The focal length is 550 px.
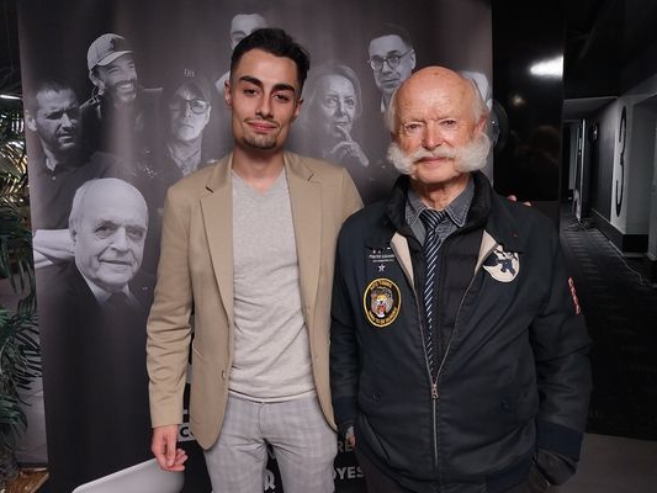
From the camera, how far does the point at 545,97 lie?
2996 mm

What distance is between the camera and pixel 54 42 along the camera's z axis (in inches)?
84.4

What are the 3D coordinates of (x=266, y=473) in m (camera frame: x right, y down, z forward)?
(-0.27, 0.98, 2.38)

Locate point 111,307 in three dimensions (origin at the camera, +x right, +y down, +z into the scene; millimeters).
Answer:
(-907, 255, 2292)

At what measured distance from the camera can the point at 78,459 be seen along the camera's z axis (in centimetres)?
238

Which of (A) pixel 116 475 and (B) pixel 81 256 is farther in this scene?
(B) pixel 81 256

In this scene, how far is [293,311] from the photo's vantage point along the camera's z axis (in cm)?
153

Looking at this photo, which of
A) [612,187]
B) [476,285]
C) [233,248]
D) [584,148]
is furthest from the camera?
[584,148]

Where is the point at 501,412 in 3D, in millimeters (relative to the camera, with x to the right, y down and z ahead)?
(392, 377, 1265)

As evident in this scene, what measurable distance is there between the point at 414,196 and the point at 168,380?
0.88 m

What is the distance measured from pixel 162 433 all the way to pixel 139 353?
810mm

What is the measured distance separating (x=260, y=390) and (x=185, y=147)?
1.11m

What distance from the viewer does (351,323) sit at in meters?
1.48

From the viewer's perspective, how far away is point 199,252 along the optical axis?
1.52 metres

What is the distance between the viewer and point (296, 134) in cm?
224

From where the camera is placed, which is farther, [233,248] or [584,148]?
[584,148]

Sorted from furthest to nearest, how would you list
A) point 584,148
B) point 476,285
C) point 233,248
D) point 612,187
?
point 584,148, point 612,187, point 233,248, point 476,285

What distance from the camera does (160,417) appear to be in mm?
1595

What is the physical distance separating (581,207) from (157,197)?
548 inches

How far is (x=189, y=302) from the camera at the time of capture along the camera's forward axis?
162 cm

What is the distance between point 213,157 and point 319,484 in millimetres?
1290

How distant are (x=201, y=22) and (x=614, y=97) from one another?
10.6 metres

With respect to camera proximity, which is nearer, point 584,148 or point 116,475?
point 116,475
